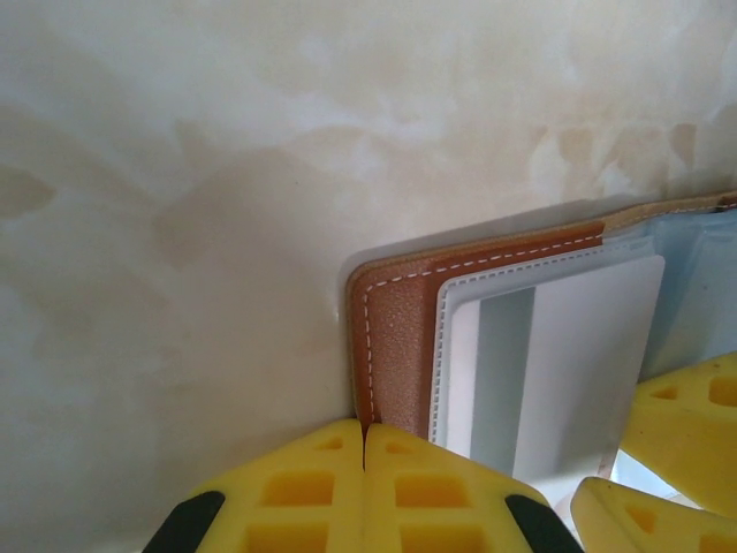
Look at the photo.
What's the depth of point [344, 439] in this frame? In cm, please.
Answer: Approximately 8cm.
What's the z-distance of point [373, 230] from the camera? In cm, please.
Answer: Approximately 8cm.
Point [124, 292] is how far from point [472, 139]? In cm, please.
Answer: Approximately 6cm.
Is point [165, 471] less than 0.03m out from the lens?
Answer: No.
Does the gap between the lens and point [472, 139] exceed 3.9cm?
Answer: Yes.
